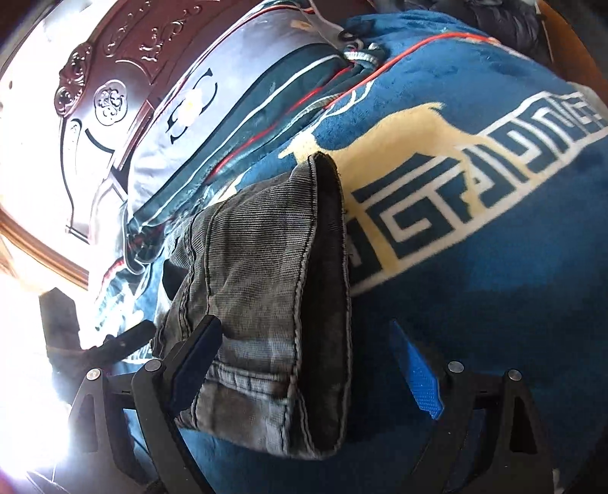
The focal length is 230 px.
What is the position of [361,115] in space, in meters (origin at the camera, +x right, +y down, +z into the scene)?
(0.059, -0.136, 0.196)

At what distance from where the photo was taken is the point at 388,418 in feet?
0.29

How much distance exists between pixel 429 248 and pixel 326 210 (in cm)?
6.2

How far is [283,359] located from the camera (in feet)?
0.31

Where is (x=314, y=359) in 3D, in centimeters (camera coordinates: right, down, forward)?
(0.6, 4.9, 9.9)

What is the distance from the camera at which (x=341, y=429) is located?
8.4 cm

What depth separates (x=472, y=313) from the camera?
0.09 metres

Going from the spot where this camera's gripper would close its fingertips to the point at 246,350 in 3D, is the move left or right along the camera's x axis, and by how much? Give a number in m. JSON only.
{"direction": "left", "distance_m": 0.028}

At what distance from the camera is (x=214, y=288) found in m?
0.13

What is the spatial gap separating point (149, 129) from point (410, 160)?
2.099 ft

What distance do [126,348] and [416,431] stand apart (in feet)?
0.71

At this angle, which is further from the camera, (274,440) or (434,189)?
(434,189)

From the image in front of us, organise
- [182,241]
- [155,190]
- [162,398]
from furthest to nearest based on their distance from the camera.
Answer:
[155,190], [182,241], [162,398]

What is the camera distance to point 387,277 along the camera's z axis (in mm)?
126

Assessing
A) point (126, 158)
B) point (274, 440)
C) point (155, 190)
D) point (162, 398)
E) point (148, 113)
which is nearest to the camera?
point (162, 398)

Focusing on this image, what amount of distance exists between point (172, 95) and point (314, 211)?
58.5cm

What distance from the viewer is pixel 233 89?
31.0cm

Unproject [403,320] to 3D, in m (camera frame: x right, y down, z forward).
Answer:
(0.047, 0.031, 0.098)

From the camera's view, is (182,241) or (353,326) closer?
(353,326)

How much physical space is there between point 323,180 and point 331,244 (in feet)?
0.13

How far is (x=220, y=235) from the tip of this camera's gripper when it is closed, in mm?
69

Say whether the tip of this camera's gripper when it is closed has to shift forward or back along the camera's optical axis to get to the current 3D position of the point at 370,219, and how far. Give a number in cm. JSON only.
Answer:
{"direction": "forward", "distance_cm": 2.2}

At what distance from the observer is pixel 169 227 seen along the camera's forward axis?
442mm

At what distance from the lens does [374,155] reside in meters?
0.17

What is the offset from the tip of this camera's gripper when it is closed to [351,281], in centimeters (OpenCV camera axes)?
(3.0, -1.9, 1.2)

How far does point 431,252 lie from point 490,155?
0.08m

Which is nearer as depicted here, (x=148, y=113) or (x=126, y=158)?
(x=148, y=113)
